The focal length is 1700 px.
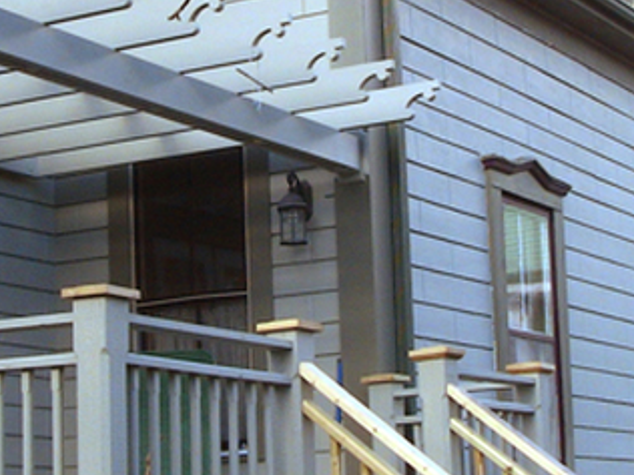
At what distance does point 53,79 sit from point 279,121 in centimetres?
155

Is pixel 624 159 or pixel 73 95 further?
pixel 624 159

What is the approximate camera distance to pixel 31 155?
9444 millimetres

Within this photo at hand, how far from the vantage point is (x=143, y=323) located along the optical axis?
20.5 feet

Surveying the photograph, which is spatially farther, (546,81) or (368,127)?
(546,81)

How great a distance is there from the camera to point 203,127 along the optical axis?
8.21 m

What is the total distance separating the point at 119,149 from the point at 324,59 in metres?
1.59

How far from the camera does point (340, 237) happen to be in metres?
8.91

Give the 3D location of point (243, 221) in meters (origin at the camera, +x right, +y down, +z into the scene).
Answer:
(-0.41, -0.09, 9.55)

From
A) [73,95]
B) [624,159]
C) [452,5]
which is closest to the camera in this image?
[73,95]

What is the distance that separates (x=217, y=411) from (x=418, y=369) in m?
1.50

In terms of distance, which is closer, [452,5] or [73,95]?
[73,95]

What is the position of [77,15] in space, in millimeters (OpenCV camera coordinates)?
(-973, -903, 6851)

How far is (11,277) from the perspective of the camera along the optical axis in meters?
9.73

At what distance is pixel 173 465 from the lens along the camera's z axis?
6.32 m

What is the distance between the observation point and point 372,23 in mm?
9041

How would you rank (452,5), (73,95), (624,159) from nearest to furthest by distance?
(73,95) < (452,5) < (624,159)

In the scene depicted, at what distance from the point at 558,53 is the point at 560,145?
2.05 ft

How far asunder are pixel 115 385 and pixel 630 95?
7.44 m

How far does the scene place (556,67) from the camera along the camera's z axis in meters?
11.3

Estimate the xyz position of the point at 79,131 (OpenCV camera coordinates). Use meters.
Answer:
(-1.28, -0.57, 9.12)

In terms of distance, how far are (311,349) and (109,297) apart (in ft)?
4.51

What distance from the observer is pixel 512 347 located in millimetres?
10167
